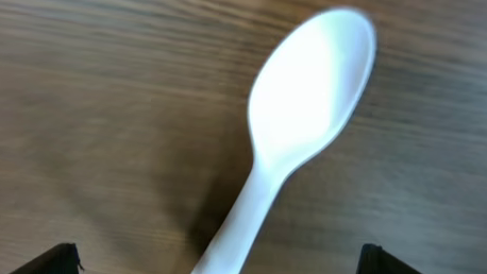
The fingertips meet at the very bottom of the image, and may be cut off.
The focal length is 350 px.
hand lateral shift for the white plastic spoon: Right: 31 mm
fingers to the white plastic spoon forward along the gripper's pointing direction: 38 mm
